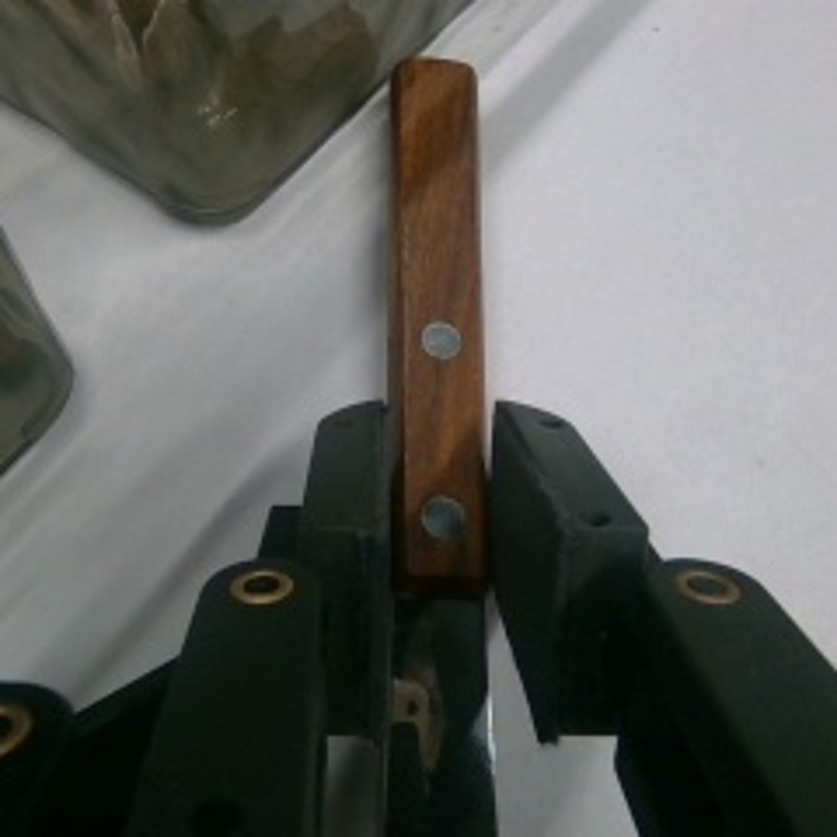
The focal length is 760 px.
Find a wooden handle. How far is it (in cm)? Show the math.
Pixel: (437, 423)
Edges: (391, 328), (478, 327)
Size in pixels = √((478 − 391)² + (328 − 327)²) = 87 px
True size ≈ 1.1 cm
Depth = focal length × true size / size in pixels = 760 × 1.1 / 87 = 9.6 cm
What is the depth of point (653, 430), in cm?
12.2
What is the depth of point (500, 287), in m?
0.131
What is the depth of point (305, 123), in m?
0.130
